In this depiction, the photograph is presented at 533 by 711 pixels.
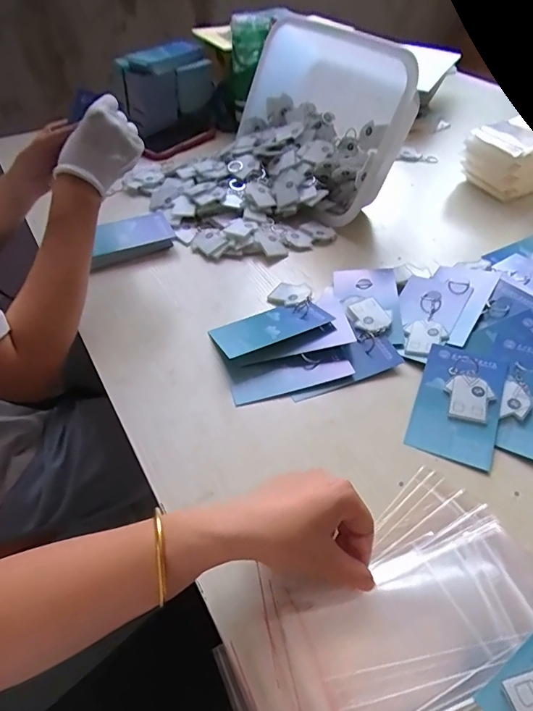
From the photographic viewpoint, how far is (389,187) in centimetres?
87.2

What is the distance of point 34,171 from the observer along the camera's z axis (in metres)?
0.62

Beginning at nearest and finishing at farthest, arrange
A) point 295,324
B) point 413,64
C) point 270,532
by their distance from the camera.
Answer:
point 270,532 < point 295,324 < point 413,64

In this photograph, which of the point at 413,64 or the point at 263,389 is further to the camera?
the point at 413,64

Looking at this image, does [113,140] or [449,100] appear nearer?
[113,140]

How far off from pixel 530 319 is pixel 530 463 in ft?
0.59

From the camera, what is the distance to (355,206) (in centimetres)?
71.8

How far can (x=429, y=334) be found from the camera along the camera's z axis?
1.771ft

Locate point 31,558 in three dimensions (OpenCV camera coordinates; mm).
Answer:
(-161, 139, 315)

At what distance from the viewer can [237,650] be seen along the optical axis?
0.32 metres

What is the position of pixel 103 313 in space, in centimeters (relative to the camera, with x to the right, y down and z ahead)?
(-21.7, -5.5, 61.2)

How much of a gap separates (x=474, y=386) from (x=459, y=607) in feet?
0.72

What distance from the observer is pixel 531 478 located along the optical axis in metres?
0.42

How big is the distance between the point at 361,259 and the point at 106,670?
637 millimetres

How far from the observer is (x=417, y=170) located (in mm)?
926

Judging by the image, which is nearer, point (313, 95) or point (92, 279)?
point (92, 279)

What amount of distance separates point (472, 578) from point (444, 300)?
0.34 meters

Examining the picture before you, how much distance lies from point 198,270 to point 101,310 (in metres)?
0.15

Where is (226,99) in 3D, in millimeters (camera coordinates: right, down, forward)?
(-93, -594, 1067)

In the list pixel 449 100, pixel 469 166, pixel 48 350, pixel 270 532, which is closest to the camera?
pixel 270 532

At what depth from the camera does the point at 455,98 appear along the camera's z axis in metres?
1.14

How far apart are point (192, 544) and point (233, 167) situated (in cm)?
68.0

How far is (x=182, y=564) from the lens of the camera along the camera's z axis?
11.88 inches
